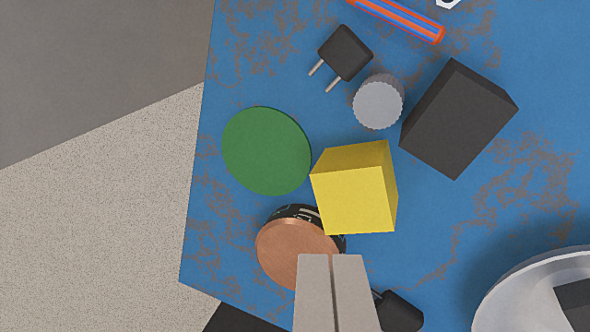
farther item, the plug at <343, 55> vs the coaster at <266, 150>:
The coaster
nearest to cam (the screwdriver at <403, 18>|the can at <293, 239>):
The screwdriver
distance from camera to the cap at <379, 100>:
28 centimetres
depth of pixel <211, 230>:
42 centimetres
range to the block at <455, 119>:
25 centimetres
